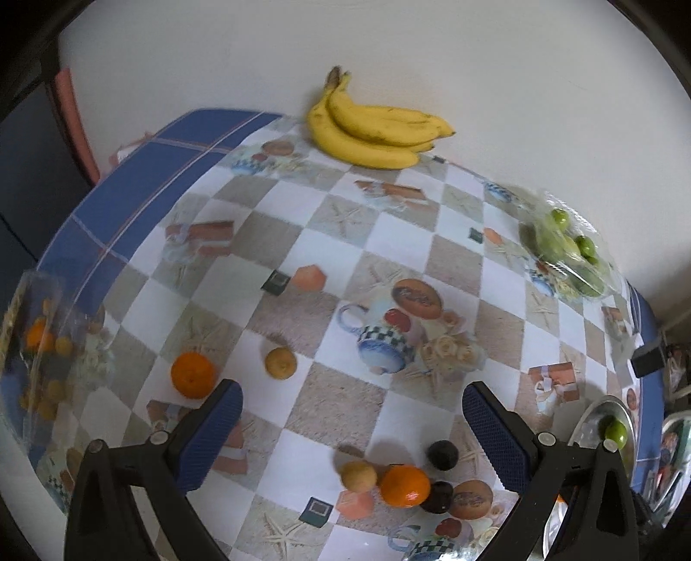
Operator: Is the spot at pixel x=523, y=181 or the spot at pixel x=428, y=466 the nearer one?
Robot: The spot at pixel x=428, y=466
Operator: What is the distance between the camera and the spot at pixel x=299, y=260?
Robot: 25.5 cm
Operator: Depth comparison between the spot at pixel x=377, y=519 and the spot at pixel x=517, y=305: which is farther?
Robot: The spot at pixel x=517, y=305
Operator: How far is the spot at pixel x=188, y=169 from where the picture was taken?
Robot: 30.5 cm
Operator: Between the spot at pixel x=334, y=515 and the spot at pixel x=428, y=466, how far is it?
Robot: 8.7 cm
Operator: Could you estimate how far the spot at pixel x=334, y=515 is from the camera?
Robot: 15.9 cm
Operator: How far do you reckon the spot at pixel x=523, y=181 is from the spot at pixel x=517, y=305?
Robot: 25.4 cm
